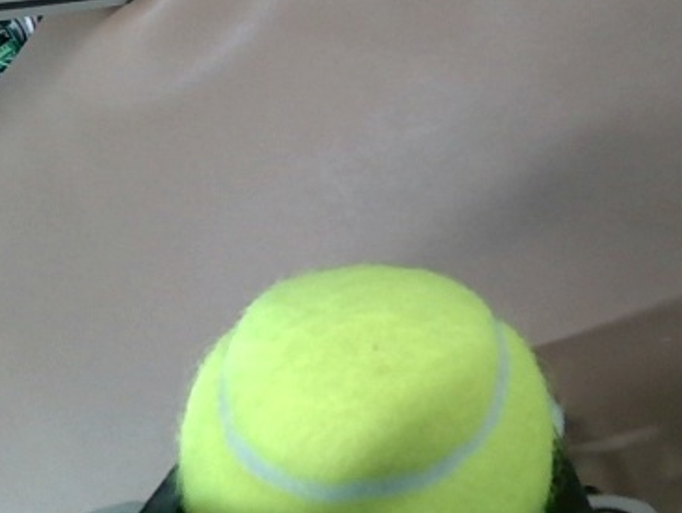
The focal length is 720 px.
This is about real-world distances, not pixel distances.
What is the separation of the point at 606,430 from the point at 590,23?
271mm

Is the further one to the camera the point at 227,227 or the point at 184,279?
the point at 184,279

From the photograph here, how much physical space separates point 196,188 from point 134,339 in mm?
206

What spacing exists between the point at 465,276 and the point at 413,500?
390 millimetres

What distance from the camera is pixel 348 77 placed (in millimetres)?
486

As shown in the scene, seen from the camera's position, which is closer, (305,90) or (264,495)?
(264,495)

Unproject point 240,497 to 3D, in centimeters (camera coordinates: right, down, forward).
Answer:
(-1.5, 3.7, 11.9)

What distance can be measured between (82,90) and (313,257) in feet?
0.86

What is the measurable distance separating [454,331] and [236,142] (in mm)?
464

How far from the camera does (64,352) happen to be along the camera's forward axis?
32.63 inches

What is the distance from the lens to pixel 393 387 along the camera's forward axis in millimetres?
118

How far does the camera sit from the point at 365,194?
517 mm

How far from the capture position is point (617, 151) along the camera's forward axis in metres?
0.40

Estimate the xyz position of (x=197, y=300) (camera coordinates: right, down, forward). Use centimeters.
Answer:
(-12.5, 3.7, 66.6)

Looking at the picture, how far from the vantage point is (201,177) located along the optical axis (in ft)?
1.98

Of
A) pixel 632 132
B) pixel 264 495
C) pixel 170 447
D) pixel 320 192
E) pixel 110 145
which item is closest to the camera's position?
pixel 264 495

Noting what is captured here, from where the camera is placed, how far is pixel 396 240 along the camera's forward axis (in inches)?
20.36

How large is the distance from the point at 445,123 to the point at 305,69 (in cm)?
11.2

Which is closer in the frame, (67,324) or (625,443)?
(625,443)

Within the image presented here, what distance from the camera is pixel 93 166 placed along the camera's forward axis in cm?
67.7

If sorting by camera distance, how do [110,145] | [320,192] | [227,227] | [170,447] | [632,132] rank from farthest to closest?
[170,447], [110,145], [227,227], [320,192], [632,132]

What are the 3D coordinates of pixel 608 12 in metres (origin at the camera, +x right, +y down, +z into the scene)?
(0.148, -0.135, 0.374)

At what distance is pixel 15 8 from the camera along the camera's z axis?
467 millimetres
